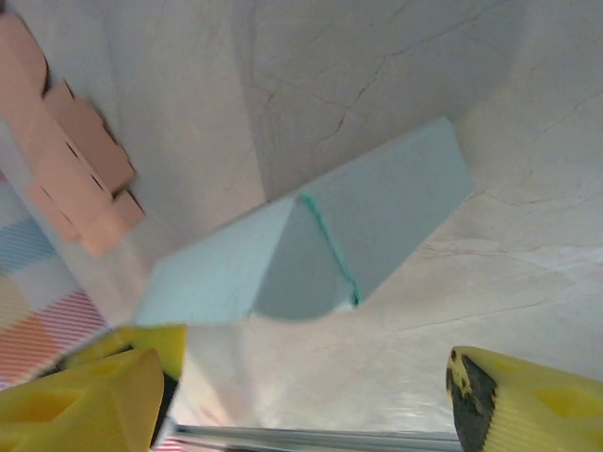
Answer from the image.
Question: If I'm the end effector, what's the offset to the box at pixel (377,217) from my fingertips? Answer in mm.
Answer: 26 to the right; 18 up; 51 forward

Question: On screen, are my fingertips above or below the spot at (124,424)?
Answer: above

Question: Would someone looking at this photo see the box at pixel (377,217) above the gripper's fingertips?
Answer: yes

